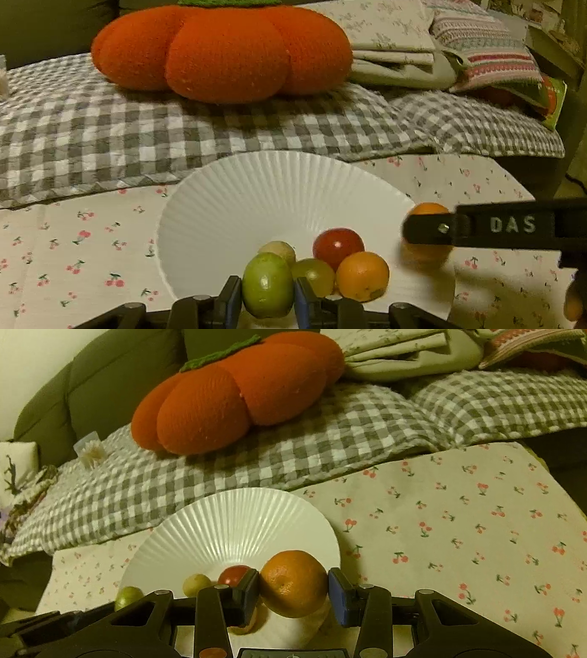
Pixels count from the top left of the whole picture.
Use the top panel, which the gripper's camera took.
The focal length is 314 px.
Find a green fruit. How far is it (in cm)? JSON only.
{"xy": [268, 285], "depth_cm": 14.0}
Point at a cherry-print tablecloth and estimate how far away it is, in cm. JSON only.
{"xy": [42, 256], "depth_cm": 21.5}
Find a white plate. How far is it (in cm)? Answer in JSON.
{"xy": [231, 197], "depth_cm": 24.7}
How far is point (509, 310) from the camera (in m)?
0.203
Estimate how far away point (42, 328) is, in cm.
16.6
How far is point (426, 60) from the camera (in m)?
0.470
